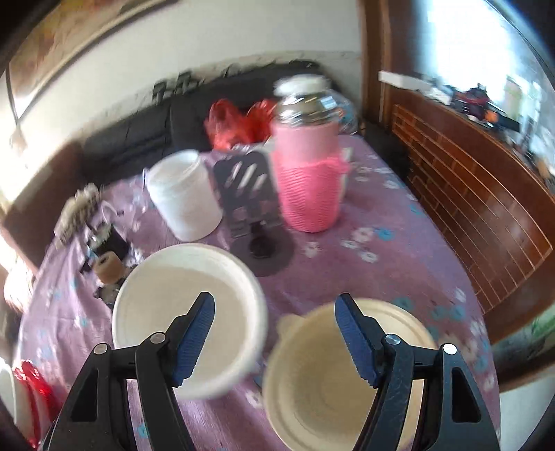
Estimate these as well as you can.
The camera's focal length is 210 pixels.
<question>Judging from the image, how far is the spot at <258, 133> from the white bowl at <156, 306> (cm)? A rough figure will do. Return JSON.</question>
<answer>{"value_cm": 95}</answer>
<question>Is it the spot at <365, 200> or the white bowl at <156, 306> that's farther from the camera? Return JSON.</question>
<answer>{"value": "spot at <365, 200>"}</answer>
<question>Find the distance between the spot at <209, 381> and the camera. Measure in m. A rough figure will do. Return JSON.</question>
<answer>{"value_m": 0.14}</answer>
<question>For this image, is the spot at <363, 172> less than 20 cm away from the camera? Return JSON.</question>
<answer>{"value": false}</answer>
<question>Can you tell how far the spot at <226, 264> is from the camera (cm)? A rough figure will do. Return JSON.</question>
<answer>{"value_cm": 20}</answer>
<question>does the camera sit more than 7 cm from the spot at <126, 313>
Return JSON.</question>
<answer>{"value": true}</answer>
